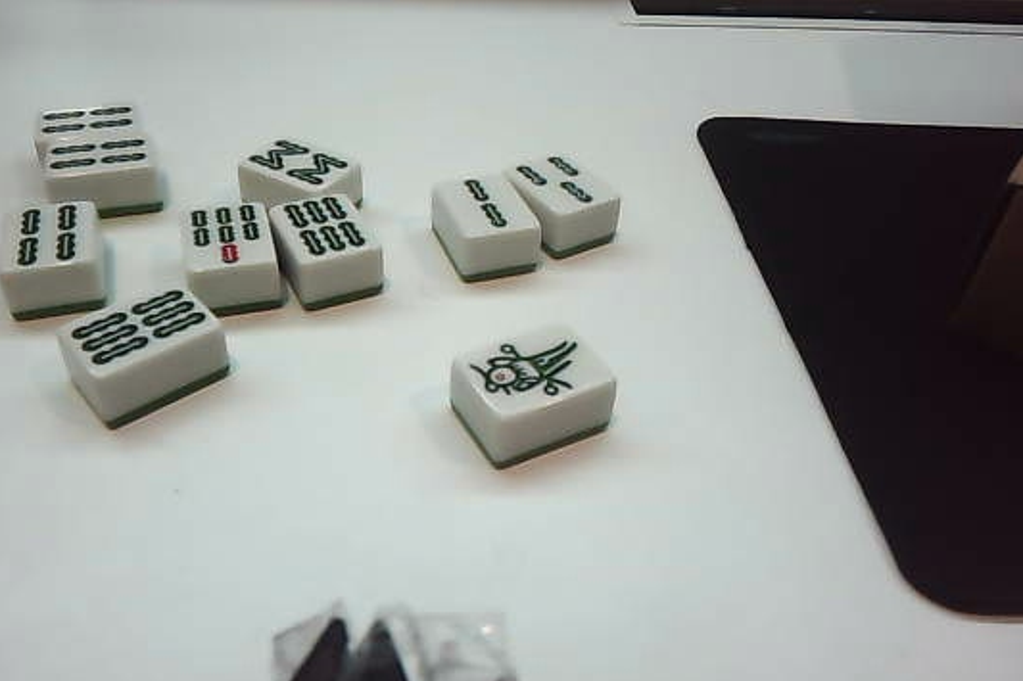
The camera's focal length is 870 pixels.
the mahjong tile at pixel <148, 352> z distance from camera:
27.2 centimeters
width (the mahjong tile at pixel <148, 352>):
4.8 centimeters
